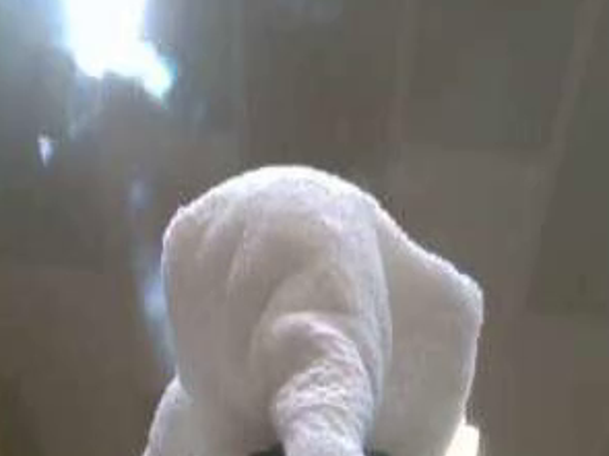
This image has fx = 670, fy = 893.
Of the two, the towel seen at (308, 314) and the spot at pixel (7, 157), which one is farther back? The spot at pixel (7, 157).
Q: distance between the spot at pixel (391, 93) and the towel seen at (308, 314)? Approx. 0.97 m.
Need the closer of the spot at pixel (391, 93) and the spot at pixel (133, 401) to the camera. The spot at pixel (391, 93).
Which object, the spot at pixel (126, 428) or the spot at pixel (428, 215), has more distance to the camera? The spot at pixel (126, 428).
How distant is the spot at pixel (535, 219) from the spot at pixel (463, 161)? Approx. 0.17 m.
